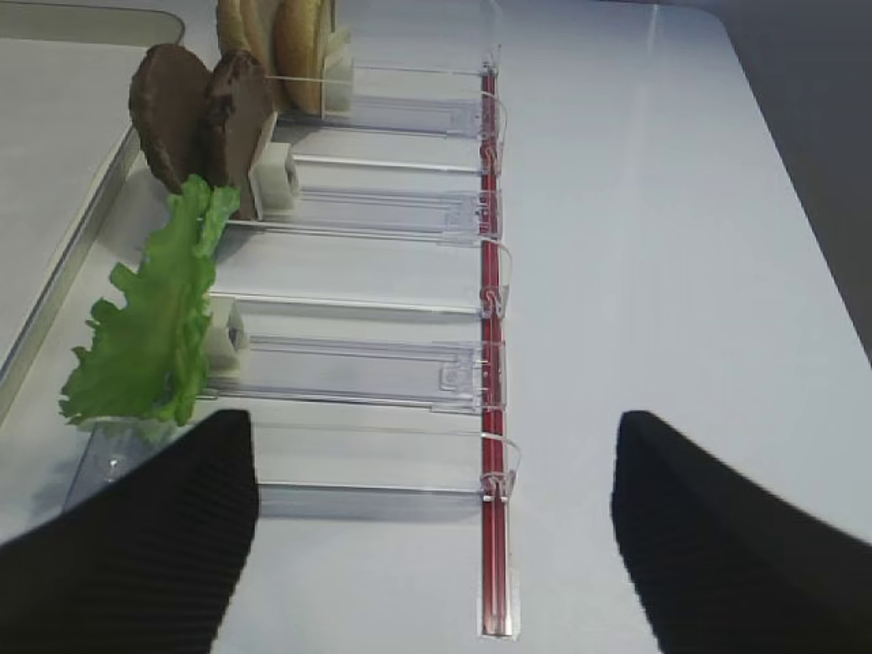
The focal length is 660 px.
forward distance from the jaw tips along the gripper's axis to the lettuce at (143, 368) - 0.116 m.
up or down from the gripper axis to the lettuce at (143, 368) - Down.
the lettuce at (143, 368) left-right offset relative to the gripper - Left: 0.108 m.
